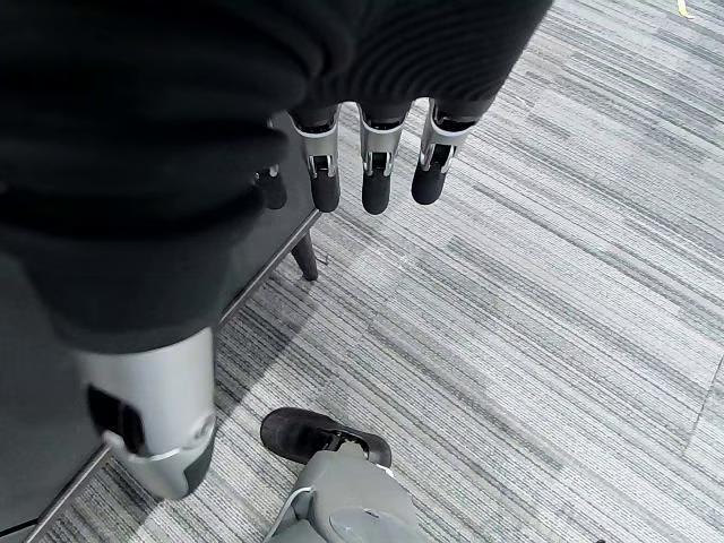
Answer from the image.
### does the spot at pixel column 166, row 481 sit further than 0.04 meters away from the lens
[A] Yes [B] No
[A]

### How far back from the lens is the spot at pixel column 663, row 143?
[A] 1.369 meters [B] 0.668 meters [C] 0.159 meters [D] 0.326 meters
[B]

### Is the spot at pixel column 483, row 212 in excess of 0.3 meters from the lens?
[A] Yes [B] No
[A]

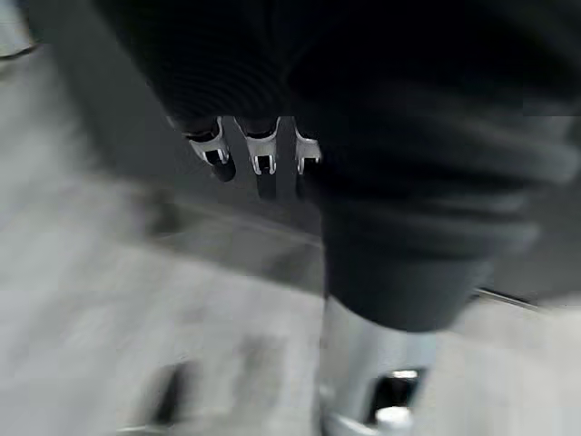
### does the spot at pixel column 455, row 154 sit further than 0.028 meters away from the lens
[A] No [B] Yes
[B]

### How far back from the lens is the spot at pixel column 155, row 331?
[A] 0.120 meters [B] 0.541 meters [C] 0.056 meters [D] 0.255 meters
[B]

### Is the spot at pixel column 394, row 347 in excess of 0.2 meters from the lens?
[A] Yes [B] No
[B]

